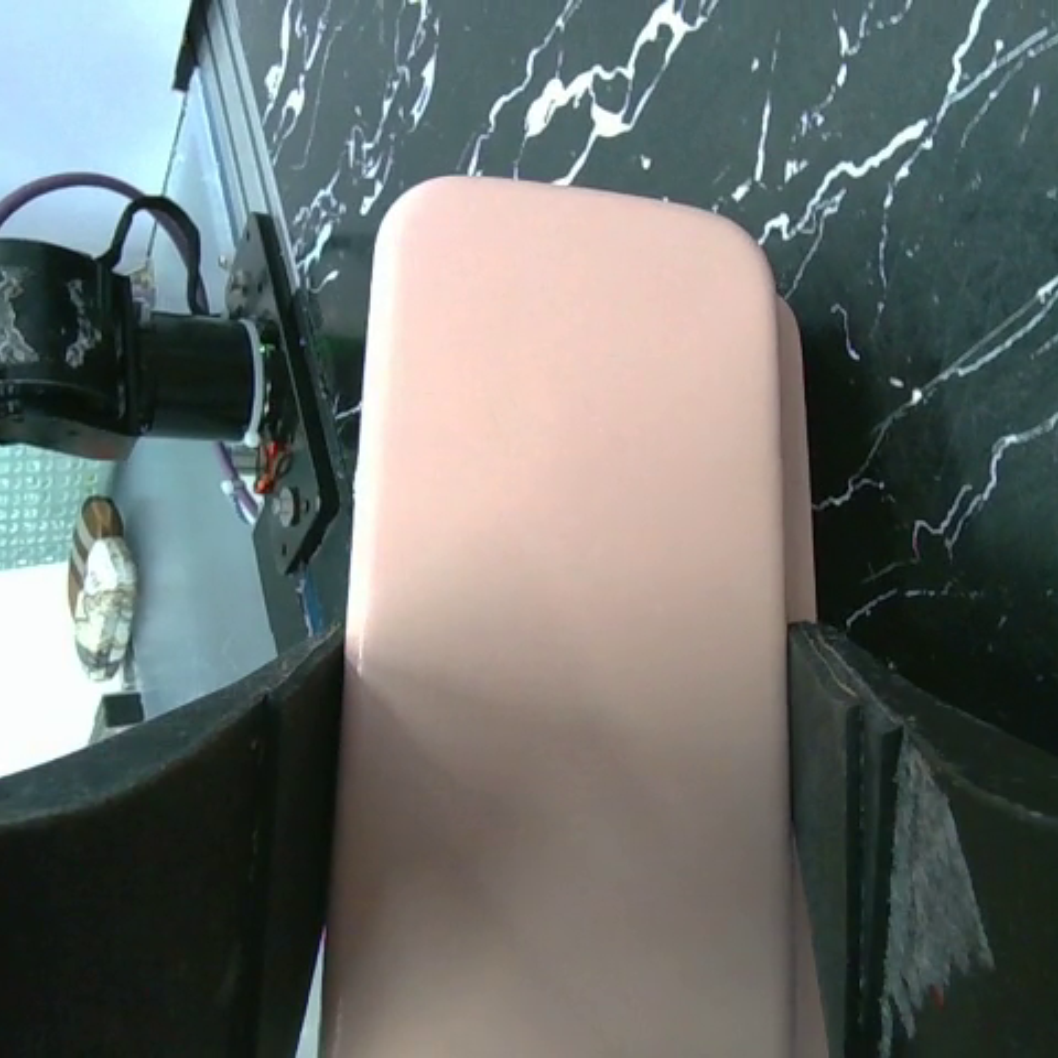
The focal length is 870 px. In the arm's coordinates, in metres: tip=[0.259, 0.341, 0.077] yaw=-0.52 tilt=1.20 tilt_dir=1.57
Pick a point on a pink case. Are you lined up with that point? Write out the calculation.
Pink case: at (565, 880)
Where the gripper would land, going straight down: (803, 625)
Error right in the picture ≈ 0.027 m (as if seen from straight overhead; perspective puts the point's pixel left of the landing spot)
Error up in the picture ≈ -0.029 m
Picture right, in the arm's axes = (cos(yaw), sin(yaw)) = (cos(-0.52), sin(-0.52)) = (0.868, -0.497)
Picture up, in the arm's axes = (-sin(yaw), cos(yaw)) = (0.497, 0.868)
Move = error right × picture right + error up × picture up = 0.027 × (0.868, -0.497) + (-0.029) × (0.497, 0.868) = (0.009, -0.039) m
Target = tip + move = (0.259, 0.341) + (0.009, -0.039) = (0.268, 0.302) m
Length of the move = √(0.009² + (-0.039)²) = 0.040 m
Lined up (within 0.02 m)? 0.040 ≥ 0.02, so no
